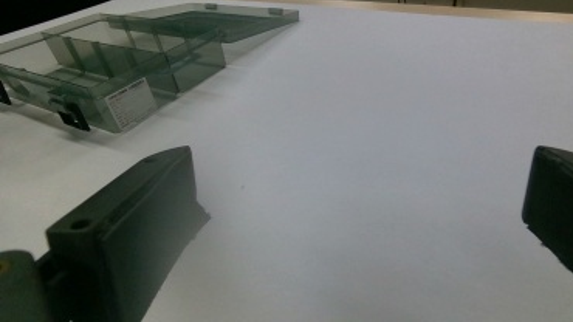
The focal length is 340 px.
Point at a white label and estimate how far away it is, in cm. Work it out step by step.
Pixel: (130, 101)
Edges: (113, 114), (152, 95)
Size in the image = √((152 − 113)² + (114 − 95)²) = 43 px
Real size ≈ 3.2 cm
Distance = focal length × real size / size in the image = 340 × 3.2 / 43 = 25.3 cm
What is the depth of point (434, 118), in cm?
23.6
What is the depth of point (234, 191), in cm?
19.7
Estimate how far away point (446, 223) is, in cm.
16.6
